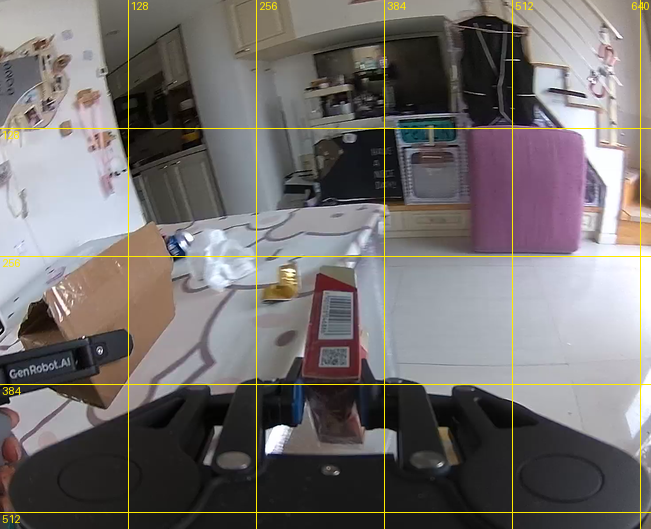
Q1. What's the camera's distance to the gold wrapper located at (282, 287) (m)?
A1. 0.41 meters

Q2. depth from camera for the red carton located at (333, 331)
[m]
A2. 0.12 meters

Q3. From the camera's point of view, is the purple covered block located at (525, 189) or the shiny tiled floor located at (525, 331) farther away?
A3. The purple covered block

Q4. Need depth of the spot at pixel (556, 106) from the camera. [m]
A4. 1.45 meters

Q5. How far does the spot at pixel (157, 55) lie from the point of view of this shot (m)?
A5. 2.16 meters

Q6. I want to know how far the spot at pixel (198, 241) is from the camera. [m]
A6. 0.50 meters

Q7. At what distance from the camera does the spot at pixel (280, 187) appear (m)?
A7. 2.61 meters

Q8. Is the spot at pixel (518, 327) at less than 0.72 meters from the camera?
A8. Nope

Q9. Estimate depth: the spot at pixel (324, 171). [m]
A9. 2.32 meters

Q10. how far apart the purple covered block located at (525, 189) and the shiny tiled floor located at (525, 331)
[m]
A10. 0.85 meters

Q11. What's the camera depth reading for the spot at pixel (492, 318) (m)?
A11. 1.37 meters

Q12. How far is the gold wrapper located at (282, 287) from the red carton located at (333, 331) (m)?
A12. 0.30 meters

